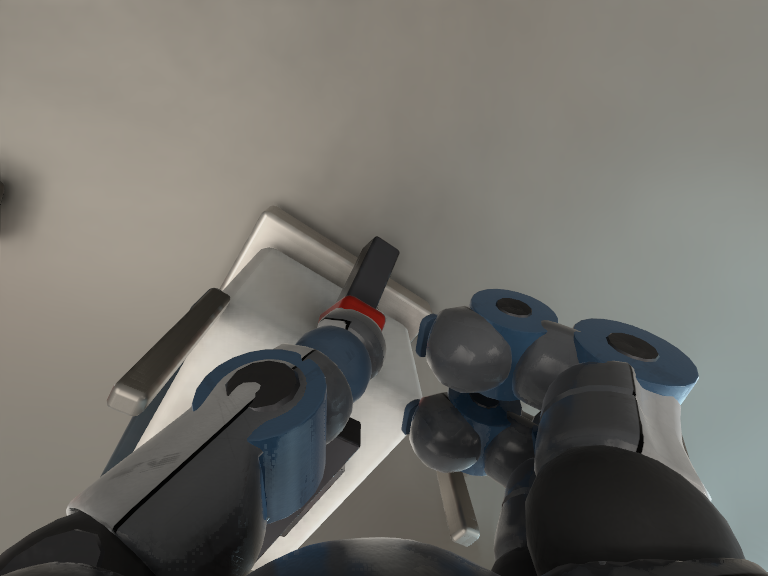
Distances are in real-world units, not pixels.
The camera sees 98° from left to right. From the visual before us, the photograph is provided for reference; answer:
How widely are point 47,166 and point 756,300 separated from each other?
1.661ft

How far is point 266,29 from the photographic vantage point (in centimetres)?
17.8

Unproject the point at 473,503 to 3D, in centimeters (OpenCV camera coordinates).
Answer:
(9.4, 22.6, 35.1)

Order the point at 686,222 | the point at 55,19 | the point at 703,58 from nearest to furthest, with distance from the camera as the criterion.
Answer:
the point at 55,19 < the point at 703,58 < the point at 686,222

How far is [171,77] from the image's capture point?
0.184 metres

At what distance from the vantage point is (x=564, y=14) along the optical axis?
18.2cm

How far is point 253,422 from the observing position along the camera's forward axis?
0.062m

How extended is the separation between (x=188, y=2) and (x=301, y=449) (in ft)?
0.732

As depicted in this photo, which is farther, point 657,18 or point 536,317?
point 657,18

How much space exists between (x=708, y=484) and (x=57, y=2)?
25.67 inches

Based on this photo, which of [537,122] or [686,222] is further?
[686,222]

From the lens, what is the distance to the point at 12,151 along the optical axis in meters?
0.195

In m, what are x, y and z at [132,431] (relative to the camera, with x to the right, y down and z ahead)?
(-0.115, 0.066, 0.153)

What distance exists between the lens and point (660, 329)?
0.892 ft

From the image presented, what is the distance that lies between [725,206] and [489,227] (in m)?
0.165

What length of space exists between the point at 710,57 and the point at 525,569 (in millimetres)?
280

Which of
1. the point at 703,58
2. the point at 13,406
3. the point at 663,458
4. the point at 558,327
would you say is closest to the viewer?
the point at 663,458

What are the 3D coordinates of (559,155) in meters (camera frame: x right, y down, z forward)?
(0.111, -0.084, 0.212)

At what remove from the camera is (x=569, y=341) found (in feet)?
0.242

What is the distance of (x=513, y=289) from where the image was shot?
25.0 cm

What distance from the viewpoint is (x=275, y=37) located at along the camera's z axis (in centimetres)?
17.9

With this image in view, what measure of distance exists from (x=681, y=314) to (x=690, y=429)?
140 millimetres

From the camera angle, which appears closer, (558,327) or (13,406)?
(558,327)
